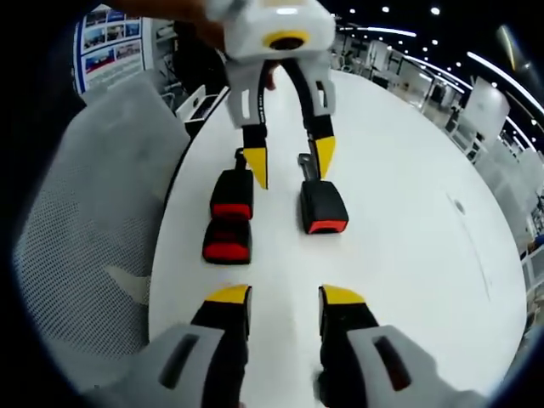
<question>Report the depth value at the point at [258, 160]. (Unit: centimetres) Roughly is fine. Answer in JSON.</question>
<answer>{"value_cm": 16}</answer>
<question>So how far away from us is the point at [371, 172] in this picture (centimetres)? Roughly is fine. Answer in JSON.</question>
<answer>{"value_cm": 30}</answer>
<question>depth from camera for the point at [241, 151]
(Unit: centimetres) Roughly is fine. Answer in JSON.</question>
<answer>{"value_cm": 30}</answer>
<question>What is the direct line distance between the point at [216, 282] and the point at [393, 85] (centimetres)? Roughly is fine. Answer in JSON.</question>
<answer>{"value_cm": 579}</answer>
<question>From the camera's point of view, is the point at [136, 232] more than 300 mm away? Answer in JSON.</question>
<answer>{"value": false}</answer>
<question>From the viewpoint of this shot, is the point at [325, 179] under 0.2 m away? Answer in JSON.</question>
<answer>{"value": false}</answer>
